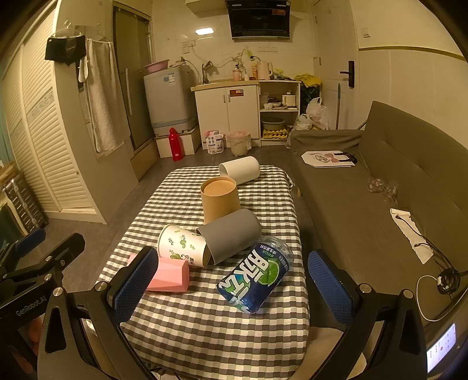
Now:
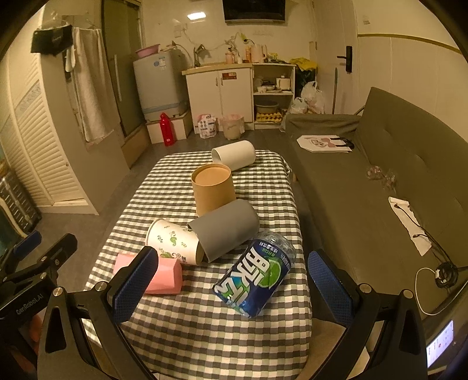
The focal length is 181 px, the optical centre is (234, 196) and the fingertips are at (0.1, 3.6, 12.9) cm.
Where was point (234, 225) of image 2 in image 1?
[237, 232]
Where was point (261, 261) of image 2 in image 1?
[261, 261]
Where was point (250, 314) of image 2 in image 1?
[250, 311]
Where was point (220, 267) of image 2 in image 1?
[224, 270]
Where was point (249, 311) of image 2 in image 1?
[249, 307]
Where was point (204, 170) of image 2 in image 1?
[212, 183]
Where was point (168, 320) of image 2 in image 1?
[174, 316]
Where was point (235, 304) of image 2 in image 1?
[237, 299]
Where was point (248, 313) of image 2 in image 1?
[249, 310]
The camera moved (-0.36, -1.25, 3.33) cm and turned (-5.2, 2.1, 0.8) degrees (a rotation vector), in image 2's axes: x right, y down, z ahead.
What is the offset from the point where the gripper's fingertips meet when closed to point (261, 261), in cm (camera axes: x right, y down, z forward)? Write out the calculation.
Match in image 1: (261, 261)
Lens distortion: small
Without the rotation = (261, 261) rotated by (5.2, -2.1, -0.8) degrees = (254, 242)
Shift in y = 242 - 261 = -19 px
Pixels from centre = 242 - 196 = 46 px
Depth = (focal length * move down - pixels from centre * move ahead) / shift = (181 * (-1.25) - 46 * 3.33) / (-19) = (-226.25 - 153.18) / (-19) = -379.43 / (-19) = 20.0 cm
Right of the camera ≈ 3.2 cm
Down from the camera ≈ 7.6 cm
Offset = (right, down, depth) - fingertips = (3.2, 7.6, 20.0) - (0.1, 3.6, 12.9) = (3.1, 4.0, 7.1) cm
Would the fingertips close on that exact spot? no
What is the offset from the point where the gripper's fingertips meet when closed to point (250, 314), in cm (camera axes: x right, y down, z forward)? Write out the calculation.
Match in image 1: (250, 311)
Lens distortion: too large to triangulate
Estimated depth ≈ 16.6 cm
Right of the camera ≈ 1.8 cm
Down from the camera ≈ 12.9 cm
Offset = (right, down, depth) - fingertips = (1.8, 12.9, 16.6) - (0.1, 3.6, 12.9) = (1.7, 9.3, 3.7) cm
Would the fingertips close on that exact spot? no
